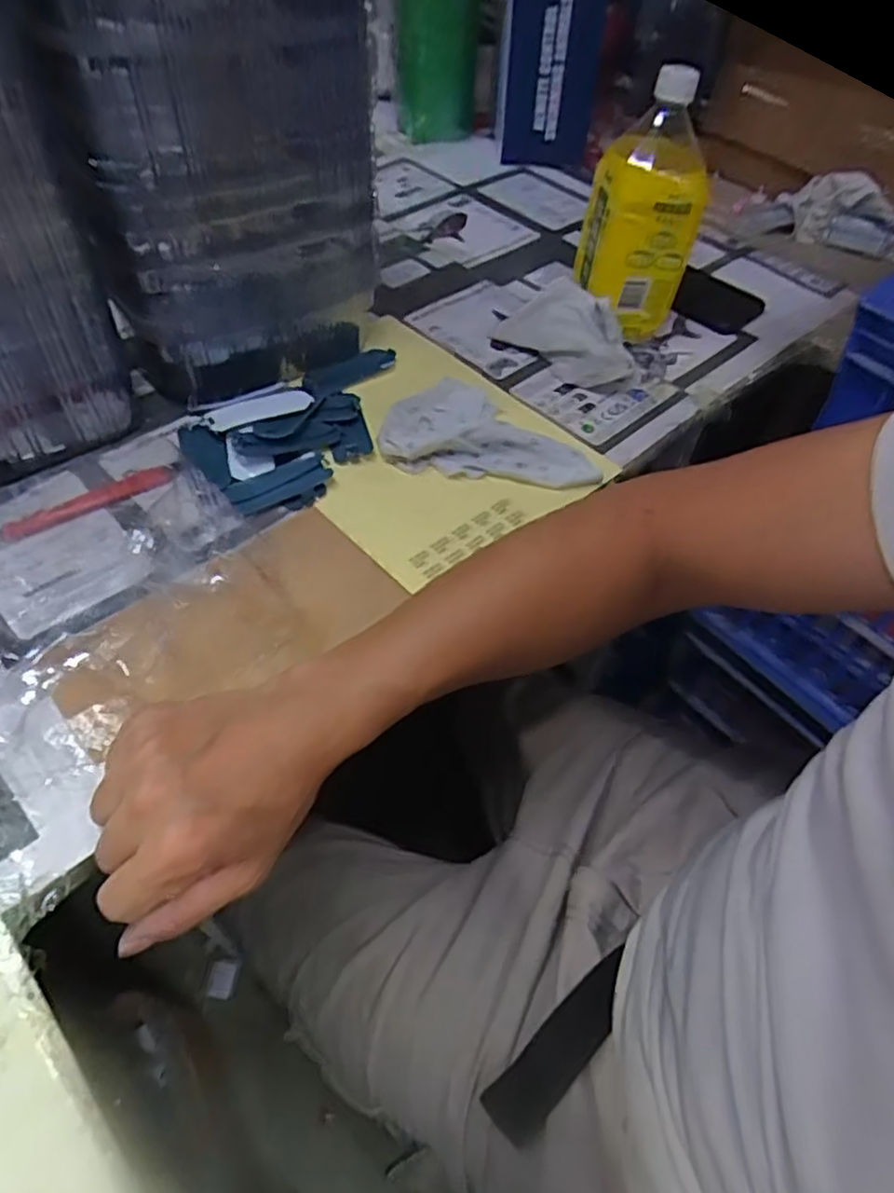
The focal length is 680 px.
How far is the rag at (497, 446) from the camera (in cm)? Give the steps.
Opposite edges: (380, 429), (602, 471)
Physical span: about 18.2 cm
Span in the image = sqrt((602 - 380)^2 + (471 - 429)^2) = 226 px
Distance = focal length * physical span / span in the image = 680 * 18.2 / 226 = 54.8 cm
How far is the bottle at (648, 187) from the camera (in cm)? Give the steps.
Opposite edges: (696, 69), (620, 328)
Physical span: about 23.3 cm
Span in the image = sqrt((696 - 620)^2 + (328 - 69)^2) = 270 px
Distance = focal length * physical span / span in the image = 680 * 23.3 / 270 = 58.7 cm
